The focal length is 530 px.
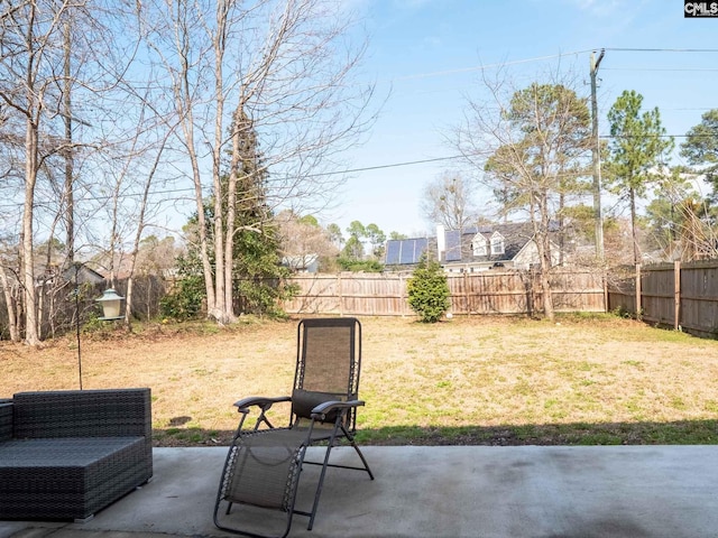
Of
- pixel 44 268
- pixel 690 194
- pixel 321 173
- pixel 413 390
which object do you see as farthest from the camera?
pixel 690 194

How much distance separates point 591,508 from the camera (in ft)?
8.59

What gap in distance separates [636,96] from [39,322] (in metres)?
22.0

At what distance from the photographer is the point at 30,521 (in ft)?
9.02

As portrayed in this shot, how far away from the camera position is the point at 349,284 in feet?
58.0

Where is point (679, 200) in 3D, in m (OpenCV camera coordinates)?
(8.78, -1.89, 14.59)

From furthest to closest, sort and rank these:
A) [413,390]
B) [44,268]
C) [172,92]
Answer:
[44,268] → [172,92] → [413,390]

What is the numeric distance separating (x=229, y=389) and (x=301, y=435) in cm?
432

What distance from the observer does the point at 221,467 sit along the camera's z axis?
347 centimetres

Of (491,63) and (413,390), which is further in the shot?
(491,63)

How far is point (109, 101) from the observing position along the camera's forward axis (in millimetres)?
7352

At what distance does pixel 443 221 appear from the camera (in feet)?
117

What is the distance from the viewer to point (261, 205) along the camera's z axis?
14875 mm

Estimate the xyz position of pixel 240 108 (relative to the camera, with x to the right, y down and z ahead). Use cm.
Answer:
(-311, -423, 1398)

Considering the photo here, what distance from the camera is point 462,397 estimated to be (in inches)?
239

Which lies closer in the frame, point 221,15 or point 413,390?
point 413,390

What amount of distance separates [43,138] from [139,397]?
9247 millimetres

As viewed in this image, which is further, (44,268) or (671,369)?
(44,268)

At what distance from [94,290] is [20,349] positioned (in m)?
3.67

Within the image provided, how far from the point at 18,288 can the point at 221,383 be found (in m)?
6.90

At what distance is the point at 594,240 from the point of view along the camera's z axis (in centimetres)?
1775

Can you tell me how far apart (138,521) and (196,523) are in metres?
0.32

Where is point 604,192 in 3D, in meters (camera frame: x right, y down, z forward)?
(9.78, -3.07, 21.22)
